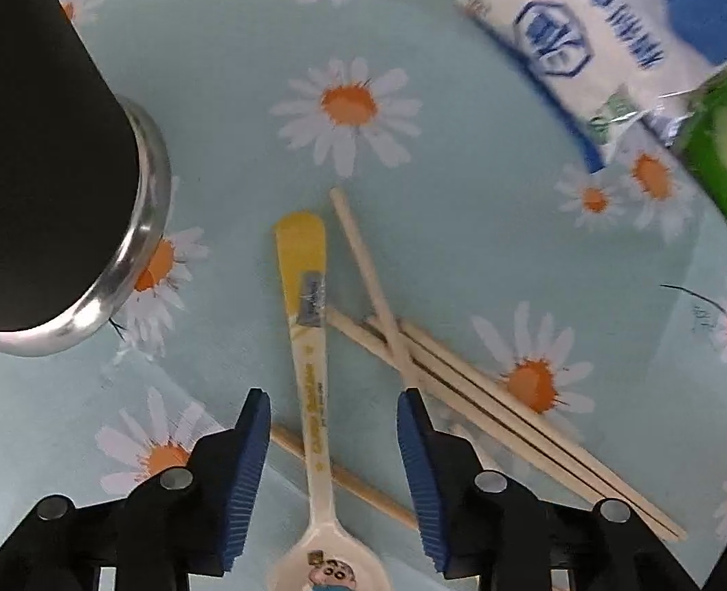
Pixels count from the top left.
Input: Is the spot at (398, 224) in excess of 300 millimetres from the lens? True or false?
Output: False.
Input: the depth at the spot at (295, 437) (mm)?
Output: 135 millimetres.
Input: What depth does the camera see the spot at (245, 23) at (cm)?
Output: 16.5 centimetres.
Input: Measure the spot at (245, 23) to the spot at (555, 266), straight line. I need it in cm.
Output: 17.7 centimetres.
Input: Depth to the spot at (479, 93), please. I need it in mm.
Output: 172 millimetres.
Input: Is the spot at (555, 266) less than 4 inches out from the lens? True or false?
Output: False.
